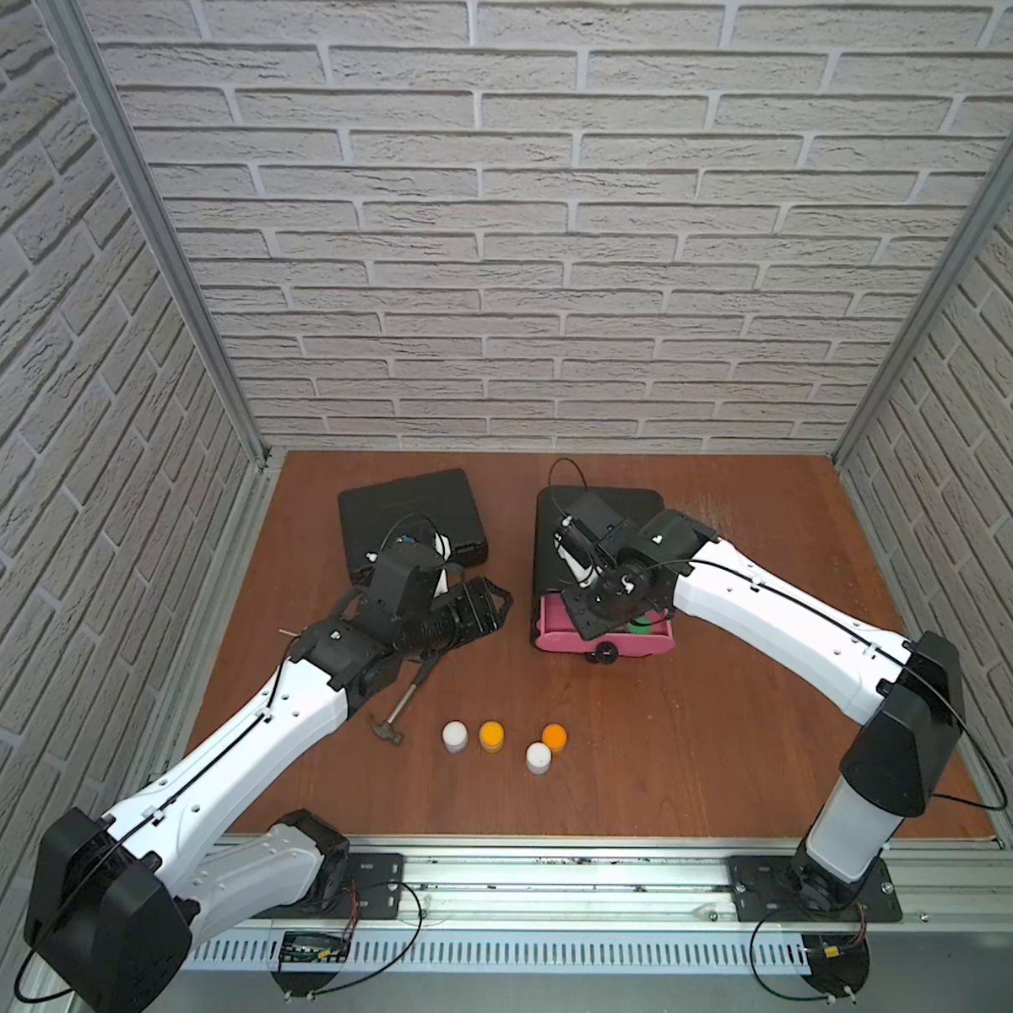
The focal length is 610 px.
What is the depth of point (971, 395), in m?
0.919
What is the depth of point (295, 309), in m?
1.023
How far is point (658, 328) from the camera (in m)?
1.053
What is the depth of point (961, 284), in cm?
94.1
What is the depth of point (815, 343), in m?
1.074
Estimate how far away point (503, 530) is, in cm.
111.4
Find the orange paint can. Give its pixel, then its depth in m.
(554, 735), 0.844 m
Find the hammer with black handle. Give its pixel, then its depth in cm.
(387, 730), 87.2 cm
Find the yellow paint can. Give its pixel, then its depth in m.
(491, 737), 0.852 m
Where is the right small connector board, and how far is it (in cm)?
(834, 959), 72.0 cm
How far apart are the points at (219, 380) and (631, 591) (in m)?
0.889
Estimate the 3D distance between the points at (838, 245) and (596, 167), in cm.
40.0
